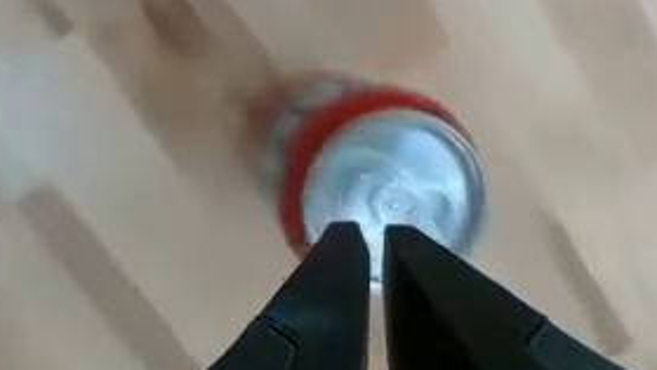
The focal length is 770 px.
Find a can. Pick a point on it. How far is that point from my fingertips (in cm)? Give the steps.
Where the fingertips would meet: at (391, 263), depth ~ 10.9 cm
Can: at (366, 149), depth ~ 21.7 cm
Forward = object depth - fingertip depth = 21.7 - 10.9 = 10.8 cm
Right of the fingertips ~ 0.3 cm
Down from the fingertips ~ -1.4 cm
Straight-line distance = sqrt(forward**2 + right**2 + down**2) = sqrt(10.8**2 + 0.3**2 + (-1.4)**2) = 10.9 cm
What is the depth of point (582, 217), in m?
0.37
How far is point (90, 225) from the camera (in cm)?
32.3
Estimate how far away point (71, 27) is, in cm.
31.2
